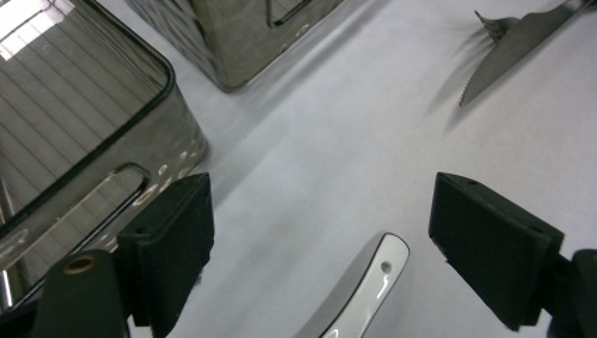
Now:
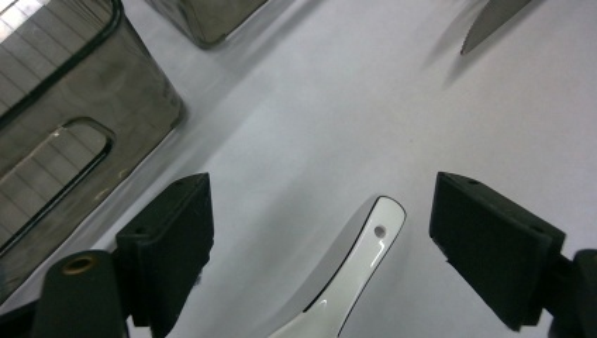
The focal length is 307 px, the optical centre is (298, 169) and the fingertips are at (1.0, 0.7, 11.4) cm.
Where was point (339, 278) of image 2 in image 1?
[348, 310]
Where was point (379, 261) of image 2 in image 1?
[385, 295]
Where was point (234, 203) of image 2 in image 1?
[252, 234]
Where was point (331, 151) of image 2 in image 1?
[341, 189]
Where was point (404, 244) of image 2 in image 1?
[408, 279]
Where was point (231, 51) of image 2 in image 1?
[252, 95]
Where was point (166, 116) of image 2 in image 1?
[193, 155]
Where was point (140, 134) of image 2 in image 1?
[170, 172]
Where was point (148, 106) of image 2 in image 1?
[181, 149]
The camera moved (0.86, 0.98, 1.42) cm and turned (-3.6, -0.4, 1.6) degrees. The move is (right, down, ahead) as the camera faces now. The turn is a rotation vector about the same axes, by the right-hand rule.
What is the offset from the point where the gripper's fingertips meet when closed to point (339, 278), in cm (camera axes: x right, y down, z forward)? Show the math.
In image 1: (348, 310)
Lens distortion: small
Without the rotation = (348, 310) rotated by (3.6, 0.4, -1.6) degrees = (352, 286)
Shift in x = 352 - 339 = 13 px
Pixels from centre = 352 - 298 = 54 px
Depth = (focal length * move right - pixels from centre * move ahead) / shift = (307 * 0.86 - 54 * 1.42) / 13 = (264.02 - 76.68) / 13 = 187.34 / 13 = 14.4 cm
Right of the camera = (x - centre x) * depth / focal length = (339 - 298) * 14.4 / 307 = 1.9 cm
Down from the camera = (y - centre y) * depth / focal length = (278 - 169) * 14.4 / 307 = 5.1 cm
Offset = (right, down, depth) - fingertips = (1.9, 5.1, 14.4) - (1.0, 0.7, 11.4) = (0.9, 4.4, 3.0) cm
Would closing now pinch that exact spot? no
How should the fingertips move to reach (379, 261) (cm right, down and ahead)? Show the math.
In image 1: (385, 295)
Lens distortion: small, but the point shifts too little to triangulate reliably
Depth: about 14.4 cm
Right of the camera = (x - centre x) * depth / focal length = (379 - 298) * 14.4 / 307 = 3.8 cm
Down from the camera = (y - centre y) * depth / focal length = (261 - 169) * 14.4 / 307 = 4.3 cm
Offset = (right, down, depth) - fingertips = (3.8, 4.3, 14.4) - (1.0, 0.7, 11.4) = (2.8, 3.6, 3.0) cm
Would closing now pinch that exact spot? no
